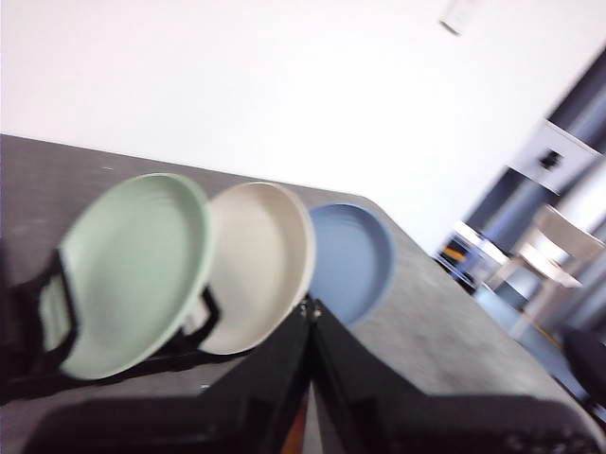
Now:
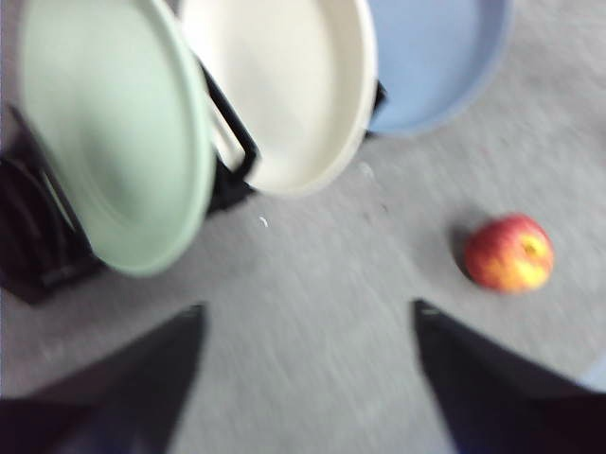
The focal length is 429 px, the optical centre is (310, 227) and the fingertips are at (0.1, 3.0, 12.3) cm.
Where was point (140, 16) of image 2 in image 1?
[176, 211]
